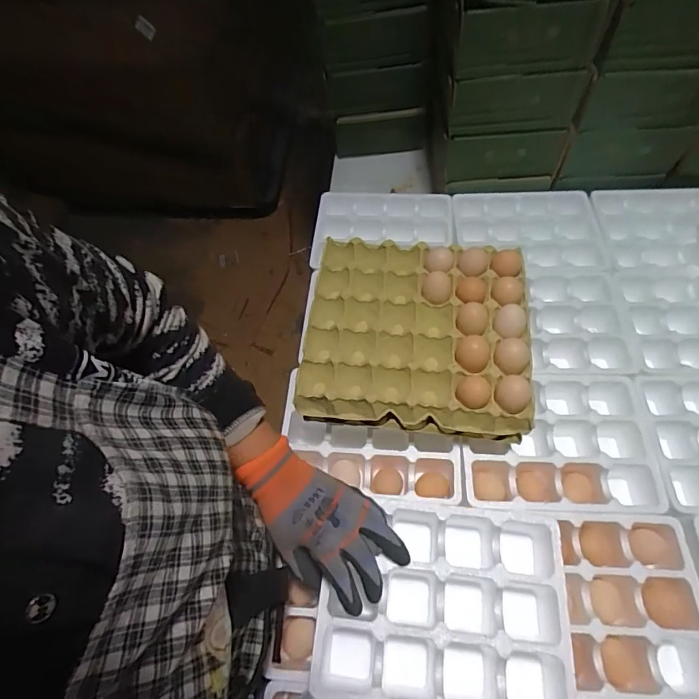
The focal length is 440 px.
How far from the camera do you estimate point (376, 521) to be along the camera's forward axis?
1.502 feet

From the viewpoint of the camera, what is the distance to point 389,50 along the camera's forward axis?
84.3 centimetres

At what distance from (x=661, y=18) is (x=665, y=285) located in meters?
0.371

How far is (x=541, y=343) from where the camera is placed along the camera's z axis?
0.660 metres

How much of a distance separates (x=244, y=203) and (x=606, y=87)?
1396mm

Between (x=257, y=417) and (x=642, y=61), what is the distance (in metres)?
0.743

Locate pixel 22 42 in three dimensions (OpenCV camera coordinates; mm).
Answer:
(-967, -907, 1311)

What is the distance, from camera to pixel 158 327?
0.407 m

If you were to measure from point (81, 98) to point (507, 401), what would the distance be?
64.32 inches

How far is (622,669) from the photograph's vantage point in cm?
48.0

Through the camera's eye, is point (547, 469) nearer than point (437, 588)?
No

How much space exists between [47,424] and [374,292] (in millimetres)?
489

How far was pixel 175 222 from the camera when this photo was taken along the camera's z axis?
1868 mm

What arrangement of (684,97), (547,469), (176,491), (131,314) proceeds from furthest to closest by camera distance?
1. (684,97)
2. (547,469)
3. (131,314)
4. (176,491)

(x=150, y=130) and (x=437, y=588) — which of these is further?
(x=150, y=130)

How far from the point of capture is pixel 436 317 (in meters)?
0.610

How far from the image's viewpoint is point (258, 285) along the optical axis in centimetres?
174.9

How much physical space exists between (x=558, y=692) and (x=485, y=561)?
0.123 metres

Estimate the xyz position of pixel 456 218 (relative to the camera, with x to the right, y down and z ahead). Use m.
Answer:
(0.192, -0.234, 0.789)

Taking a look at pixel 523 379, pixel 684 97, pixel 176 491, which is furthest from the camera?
pixel 684 97

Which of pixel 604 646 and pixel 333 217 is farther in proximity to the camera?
pixel 333 217

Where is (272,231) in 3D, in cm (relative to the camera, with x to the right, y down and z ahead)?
(-33.0, -50.6, 189.0)

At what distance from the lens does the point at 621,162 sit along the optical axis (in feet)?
2.509
